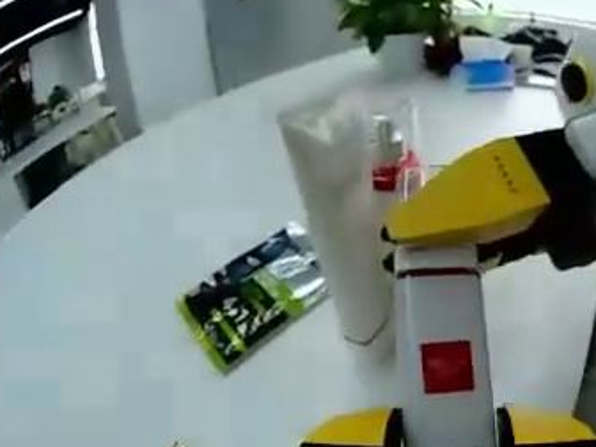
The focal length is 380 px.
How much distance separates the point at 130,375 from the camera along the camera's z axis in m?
0.304

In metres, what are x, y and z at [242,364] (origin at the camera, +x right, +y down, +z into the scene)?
(-0.051, 0.108, 0.286)

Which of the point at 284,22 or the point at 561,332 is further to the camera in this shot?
the point at 284,22

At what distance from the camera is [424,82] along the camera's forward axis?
2.942 ft

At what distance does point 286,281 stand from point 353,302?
144 millimetres

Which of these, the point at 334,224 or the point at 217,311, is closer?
the point at 334,224

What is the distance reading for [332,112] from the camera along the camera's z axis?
168 mm

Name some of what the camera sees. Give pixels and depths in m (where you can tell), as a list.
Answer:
- white bottle (447,389): 0.092 m
- white table (82,345)
- red collar (394,160): 0.213 m
- white tube (337,217): 0.183 m
- green packet (254,293): 0.345 m
- potted plant (401,0): 0.865 m

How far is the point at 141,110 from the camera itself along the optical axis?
2504mm

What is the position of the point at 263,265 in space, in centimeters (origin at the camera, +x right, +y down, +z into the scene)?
(-3.6, 4.0, 37.7)

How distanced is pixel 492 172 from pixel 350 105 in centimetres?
9.6

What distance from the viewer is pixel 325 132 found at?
16.6cm

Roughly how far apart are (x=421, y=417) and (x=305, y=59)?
10.105ft

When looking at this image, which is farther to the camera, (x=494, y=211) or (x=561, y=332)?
(x=561, y=332)

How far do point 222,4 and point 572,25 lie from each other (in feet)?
9.359

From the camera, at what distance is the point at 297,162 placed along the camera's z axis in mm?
164

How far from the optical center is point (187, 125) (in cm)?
99.2

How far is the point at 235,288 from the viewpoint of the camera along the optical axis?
36.0 centimetres
